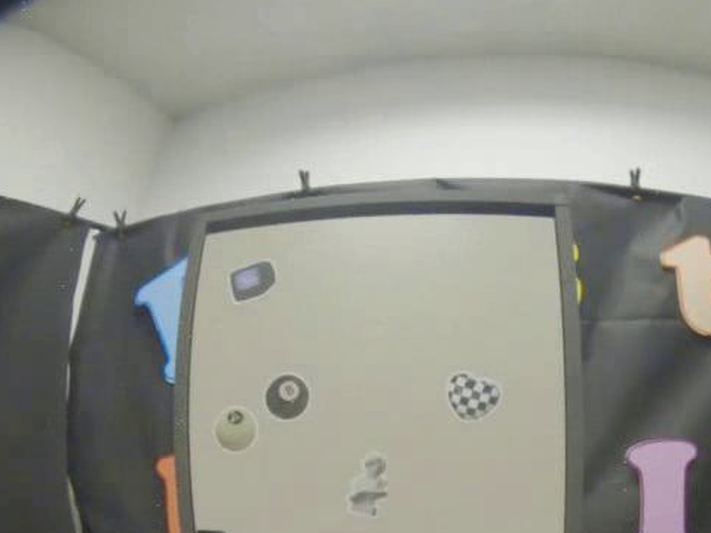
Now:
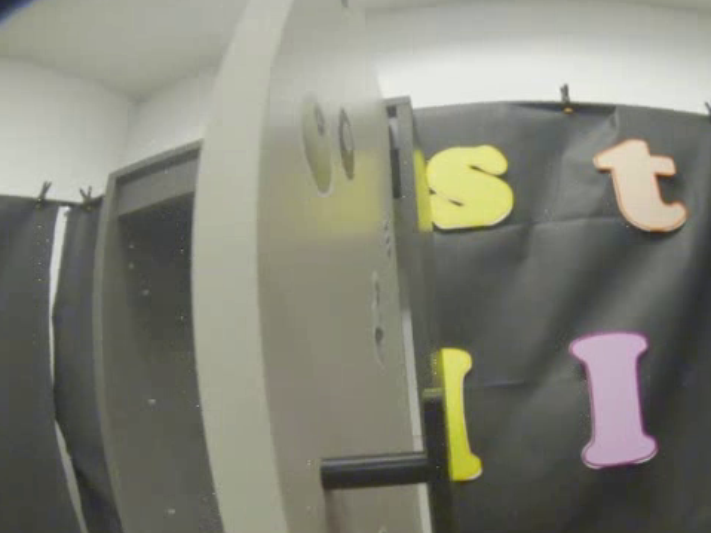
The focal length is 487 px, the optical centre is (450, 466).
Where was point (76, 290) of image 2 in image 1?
[98, 327]
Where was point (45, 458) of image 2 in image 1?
[55, 497]
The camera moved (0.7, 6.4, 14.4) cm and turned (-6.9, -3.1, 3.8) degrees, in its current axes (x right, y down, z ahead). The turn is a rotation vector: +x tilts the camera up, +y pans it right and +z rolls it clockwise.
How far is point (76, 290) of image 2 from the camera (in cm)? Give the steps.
Match in image 1: (98, 327)
Lens distortion: too large to triangulate
Depth: about 89.3 cm
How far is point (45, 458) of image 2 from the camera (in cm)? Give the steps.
Match in image 1: (55, 497)
Lens distortion: too large to triangulate
Depth: about 85.3 cm
